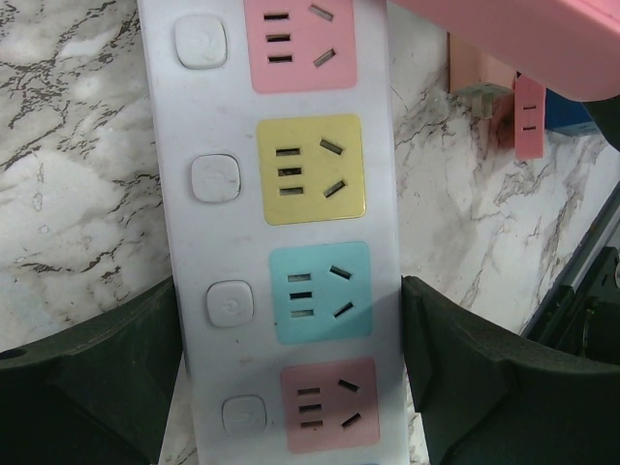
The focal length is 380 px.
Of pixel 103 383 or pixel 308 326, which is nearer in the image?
pixel 103 383

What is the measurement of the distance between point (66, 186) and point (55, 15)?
0.06 m

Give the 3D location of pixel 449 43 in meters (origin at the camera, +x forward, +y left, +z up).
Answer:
(0.239, -0.087, 0.123)

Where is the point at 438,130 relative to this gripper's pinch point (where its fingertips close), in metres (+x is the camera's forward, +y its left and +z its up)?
(0.090, -0.086, 0.087)

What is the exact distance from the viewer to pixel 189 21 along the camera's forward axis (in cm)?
11.0

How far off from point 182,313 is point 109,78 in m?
0.09

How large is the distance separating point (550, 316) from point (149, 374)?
0.36 meters

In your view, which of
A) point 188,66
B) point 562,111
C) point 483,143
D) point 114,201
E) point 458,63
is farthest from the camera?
point 562,111

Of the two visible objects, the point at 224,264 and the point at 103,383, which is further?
the point at 224,264

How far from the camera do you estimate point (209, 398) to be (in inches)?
4.95

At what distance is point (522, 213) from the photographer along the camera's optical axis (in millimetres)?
304

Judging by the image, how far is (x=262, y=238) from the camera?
0.394 ft

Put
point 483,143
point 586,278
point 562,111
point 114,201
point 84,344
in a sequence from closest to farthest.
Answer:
1. point 84,344
2. point 114,201
3. point 483,143
4. point 562,111
5. point 586,278

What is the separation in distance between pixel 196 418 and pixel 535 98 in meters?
0.26

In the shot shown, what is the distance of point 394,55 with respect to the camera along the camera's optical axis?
0.702ft

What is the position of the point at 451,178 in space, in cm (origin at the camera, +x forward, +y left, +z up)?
(25.0, -9.2, 3.9)

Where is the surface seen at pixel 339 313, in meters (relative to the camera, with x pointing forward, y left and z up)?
(0.125, -0.009, -0.025)

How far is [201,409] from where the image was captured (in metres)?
0.13

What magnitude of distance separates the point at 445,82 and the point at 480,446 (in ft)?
0.72

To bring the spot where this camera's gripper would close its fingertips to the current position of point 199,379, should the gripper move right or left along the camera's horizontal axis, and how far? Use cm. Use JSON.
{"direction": "left", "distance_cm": 3.1}

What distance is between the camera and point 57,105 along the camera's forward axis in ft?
0.41

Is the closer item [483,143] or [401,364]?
[401,364]

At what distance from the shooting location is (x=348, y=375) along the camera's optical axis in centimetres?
12.9

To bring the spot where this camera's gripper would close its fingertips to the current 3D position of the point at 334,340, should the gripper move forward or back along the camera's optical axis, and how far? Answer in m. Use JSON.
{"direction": "back", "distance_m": 0.023}

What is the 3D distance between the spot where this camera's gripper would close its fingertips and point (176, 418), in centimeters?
7.4

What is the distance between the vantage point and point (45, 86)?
0.12m
